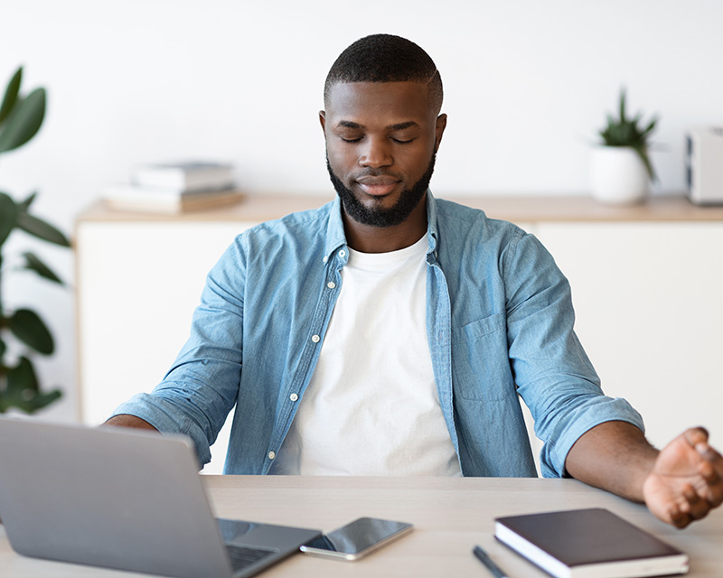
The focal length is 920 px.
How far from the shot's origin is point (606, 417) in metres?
1.28

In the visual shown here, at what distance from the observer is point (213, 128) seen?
292cm

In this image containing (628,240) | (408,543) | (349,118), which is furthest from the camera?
(628,240)

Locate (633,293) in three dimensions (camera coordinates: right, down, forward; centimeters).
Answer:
(76, 1, 258)

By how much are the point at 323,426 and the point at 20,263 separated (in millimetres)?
1789

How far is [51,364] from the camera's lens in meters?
3.03

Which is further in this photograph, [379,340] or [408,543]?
[379,340]

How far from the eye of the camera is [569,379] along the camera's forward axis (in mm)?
1418

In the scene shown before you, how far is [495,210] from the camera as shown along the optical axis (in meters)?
2.63

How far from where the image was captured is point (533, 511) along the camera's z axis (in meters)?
1.14

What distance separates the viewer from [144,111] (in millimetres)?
2912

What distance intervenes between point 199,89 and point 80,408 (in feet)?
3.43

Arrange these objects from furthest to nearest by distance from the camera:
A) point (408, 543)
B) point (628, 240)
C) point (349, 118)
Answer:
point (628, 240) > point (349, 118) > point (408, 543)

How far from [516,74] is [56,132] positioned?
1.46 m

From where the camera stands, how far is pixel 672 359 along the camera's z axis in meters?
2.60

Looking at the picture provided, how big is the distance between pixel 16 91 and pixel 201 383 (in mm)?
1503

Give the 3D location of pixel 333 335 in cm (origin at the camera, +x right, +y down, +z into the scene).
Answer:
(-5, 8, 155)

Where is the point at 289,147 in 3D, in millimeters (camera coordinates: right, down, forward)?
(-228, -449, 2924)

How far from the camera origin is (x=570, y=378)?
1420 mm

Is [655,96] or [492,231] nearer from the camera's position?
[492,231]

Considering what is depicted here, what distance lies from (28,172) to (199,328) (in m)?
1.69

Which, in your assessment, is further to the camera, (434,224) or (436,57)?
(436,57)

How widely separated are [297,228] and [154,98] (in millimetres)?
1458
